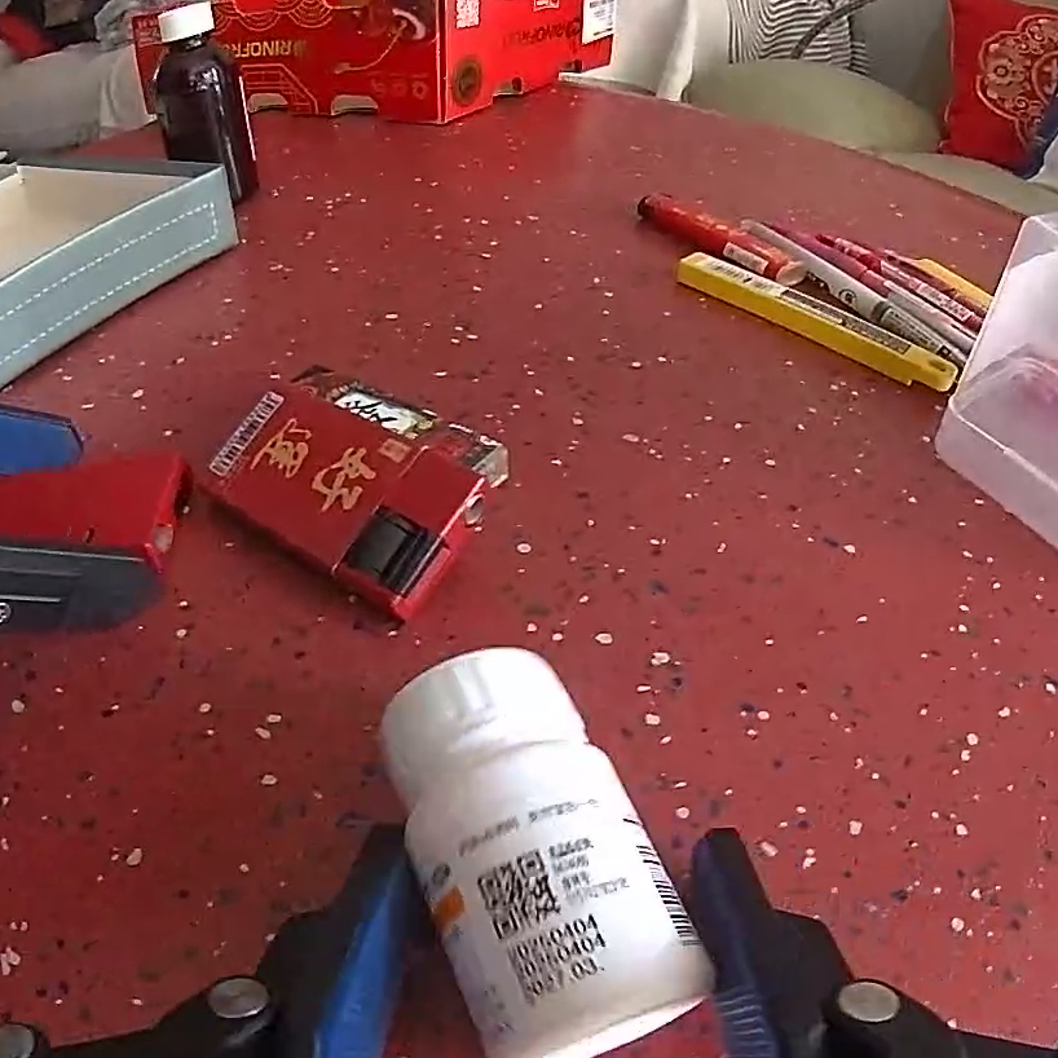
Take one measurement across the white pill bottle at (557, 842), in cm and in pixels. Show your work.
Physical size ≈ 3.1 cm
Opposite edges: (423, 898), (635, 811)
Apparent size = √((635 - 423)² + (898 - 811)²) = 229 px
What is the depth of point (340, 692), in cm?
14.8
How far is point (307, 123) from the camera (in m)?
0.406
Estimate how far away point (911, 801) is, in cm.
13.8
